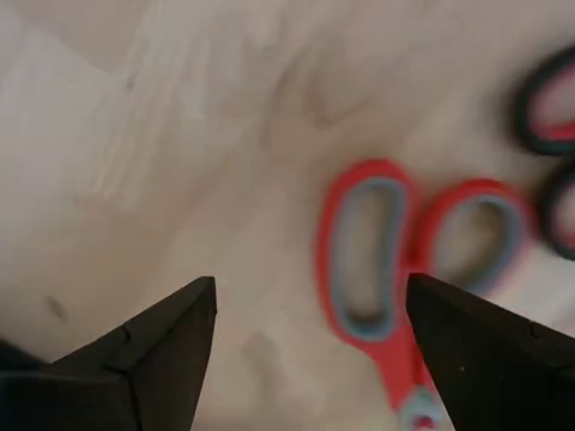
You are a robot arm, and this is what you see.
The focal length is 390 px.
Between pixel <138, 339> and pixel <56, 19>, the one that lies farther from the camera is pixel <56, 19>.
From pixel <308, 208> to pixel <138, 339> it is 8.8cm.
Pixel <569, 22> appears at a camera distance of 12.7cm.
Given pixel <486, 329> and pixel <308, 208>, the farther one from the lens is pixel <308, 208>.
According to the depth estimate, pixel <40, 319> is 15.7cm from the camera.
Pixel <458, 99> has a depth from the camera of 13.4cm.
